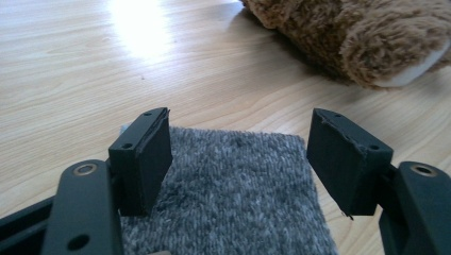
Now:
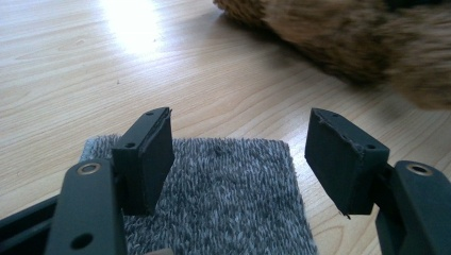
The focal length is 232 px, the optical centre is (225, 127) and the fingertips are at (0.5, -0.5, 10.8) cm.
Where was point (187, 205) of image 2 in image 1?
[213, 187]
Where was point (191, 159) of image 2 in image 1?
[216, 148]
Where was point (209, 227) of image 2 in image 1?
[232, 208]
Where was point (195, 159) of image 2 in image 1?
[219, 148]
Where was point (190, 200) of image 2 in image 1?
[215, 183]
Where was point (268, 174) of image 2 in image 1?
[286, 164]
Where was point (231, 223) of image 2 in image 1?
[252, 206]
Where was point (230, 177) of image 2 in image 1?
[250, 166]
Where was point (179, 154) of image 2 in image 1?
[205, 143]
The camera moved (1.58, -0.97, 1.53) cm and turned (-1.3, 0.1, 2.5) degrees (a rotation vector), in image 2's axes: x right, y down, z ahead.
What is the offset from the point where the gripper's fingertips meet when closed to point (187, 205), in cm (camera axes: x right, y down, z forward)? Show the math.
In image 1: (213, 187)
Lens distortion: small
Without the rotation = (213, 187) rotated by (1.3, -0.1, -2.5) degrees = (215, 182)
Parallax in x = 215 − 187 = 28 px
Pixels from centre = 215 − 225 = -10 px
Depth = (focal length × move right − pixels from centre × move ahead) ÷ parallax = (232 × 1.58 − (-10) × 1.53) ÷ 28 = (366.56 − (-15.3)) ÷ 28 = 381.86 ÷ 28 = 13.6 cm
Right of the camera = (x − centre x) × depth ÷ focal length = (187 − 225) × 13.6 ÷ 232 = -2.2 cm
Down from the camera = (y − centre y) × depth ÷ focal length = (205 − 127) × 13.6 ÷ 232 = 4.6 cm
From the fingertips = (right, down, depth) − fingertips = (-2.2, 4.6, 13.6) − (0.5, -0.5, 10.8) = (-2.7, 5.1, 2.8) cm
Between the fingers? no
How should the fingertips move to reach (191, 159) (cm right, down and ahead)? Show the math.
In image 1: (216, 148)
Lens distortion: small
Without the rotation = (216, 148) rotated by (1.3, -0.1, -2.5) degrees = (216, 143)
Parallax in x = 216 − 191 = 25 px
Pixels from centre = 216 − 225 = -9 px
Depth = (focal length × move right − pixels from centre × move ahead) ÷ parallax = (232 × 1.58 − (-9) × 1.53) ÷ 25 = (366.56 − (-13.77)) ÷ 25 = 380.33 ÷ 25 = 15.2 cm
Right of the camera = (x − centre x) × depth ÷ focal length = (191 − 225) × 15.2 ÷ 232 = -2.2 cm
Down from the camera = (y − centre y) × depth ÷ focal length = (159 − 127) × 15.2 ÷ 232 = 2.1 cm
From the fingertips = (right, down, depth) − fingertips = (-2.2, 2.1, 15.2) − (0.5, -0.5, 10.8) = (-2.7, 2.6, 4.4) cm
Between the fingers? no
